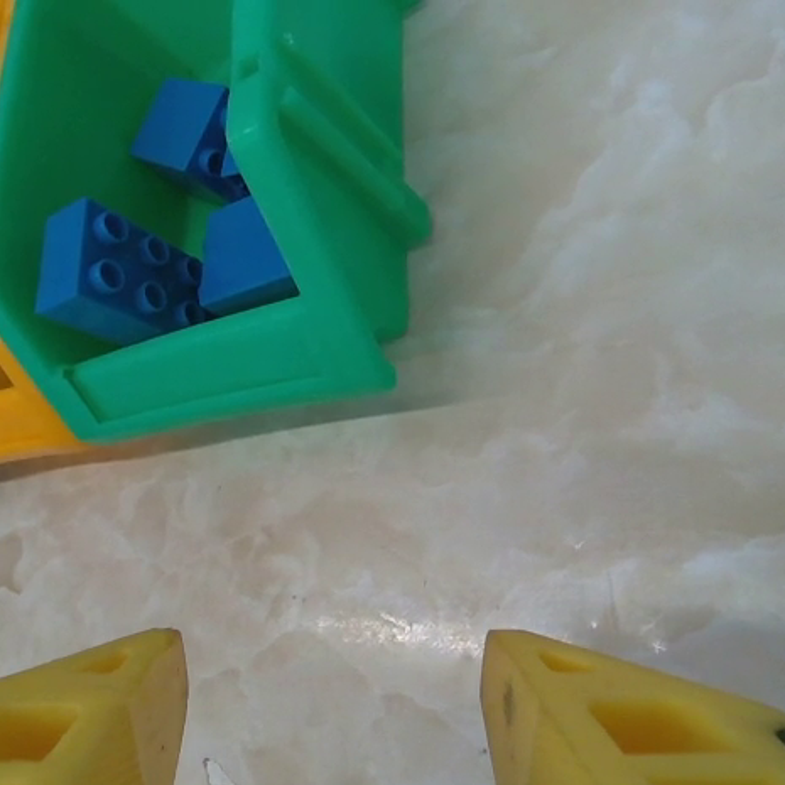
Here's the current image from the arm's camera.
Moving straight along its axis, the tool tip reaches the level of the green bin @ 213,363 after 100 millimetres.
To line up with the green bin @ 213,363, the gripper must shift left.
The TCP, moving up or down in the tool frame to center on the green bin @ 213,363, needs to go 6 millimetres up.
